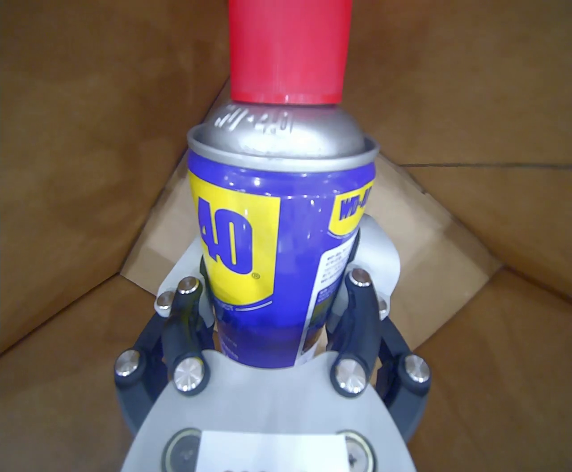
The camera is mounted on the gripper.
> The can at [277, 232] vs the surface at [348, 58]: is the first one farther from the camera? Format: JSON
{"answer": false}
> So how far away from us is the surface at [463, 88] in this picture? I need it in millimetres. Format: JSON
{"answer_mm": 62}
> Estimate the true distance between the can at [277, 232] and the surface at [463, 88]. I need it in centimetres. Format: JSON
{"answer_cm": 7.5}
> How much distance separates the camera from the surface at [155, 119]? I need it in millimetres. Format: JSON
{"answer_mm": 106}
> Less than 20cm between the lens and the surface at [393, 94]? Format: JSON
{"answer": true}
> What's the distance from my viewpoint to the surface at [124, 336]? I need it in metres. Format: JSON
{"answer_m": 0.154}
